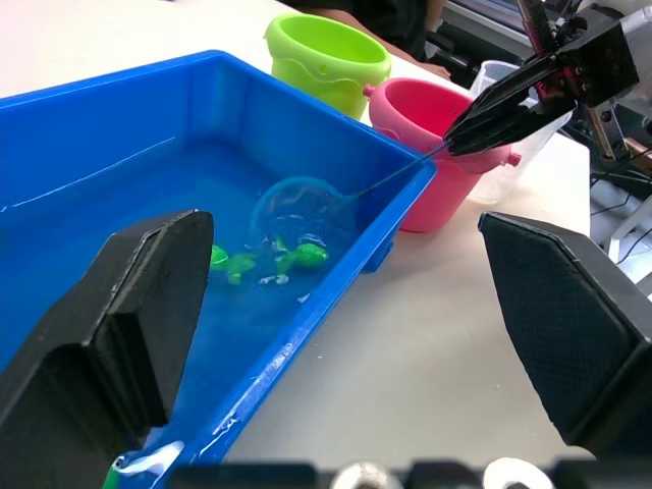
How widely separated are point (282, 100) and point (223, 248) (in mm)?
128

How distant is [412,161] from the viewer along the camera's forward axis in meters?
0.260

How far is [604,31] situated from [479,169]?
0.320 feet

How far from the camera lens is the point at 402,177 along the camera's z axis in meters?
0.266

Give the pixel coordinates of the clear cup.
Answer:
[506,182]

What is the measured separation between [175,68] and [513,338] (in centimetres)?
28.5

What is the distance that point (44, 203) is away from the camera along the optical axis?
9.38 inches

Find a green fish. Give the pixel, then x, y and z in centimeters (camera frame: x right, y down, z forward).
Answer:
(296, 258), at (-1.8, 1.0, 25.6)

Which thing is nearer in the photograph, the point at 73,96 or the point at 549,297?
the point at 549,297

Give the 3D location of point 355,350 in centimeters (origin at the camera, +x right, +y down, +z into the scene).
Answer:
(1.8, 6.5, 24.3)

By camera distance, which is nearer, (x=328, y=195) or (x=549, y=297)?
(x=549, y=297)

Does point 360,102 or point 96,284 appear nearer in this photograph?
point 96,284

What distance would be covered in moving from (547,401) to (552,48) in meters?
0.226

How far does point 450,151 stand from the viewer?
0.261 meters

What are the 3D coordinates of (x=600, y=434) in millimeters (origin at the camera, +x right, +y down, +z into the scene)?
(44, 31, 64)

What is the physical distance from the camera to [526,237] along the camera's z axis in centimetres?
8.0

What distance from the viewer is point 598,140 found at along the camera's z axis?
0.768ft

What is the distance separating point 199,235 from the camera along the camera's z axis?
0.088 metres

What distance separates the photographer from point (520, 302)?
0.081m
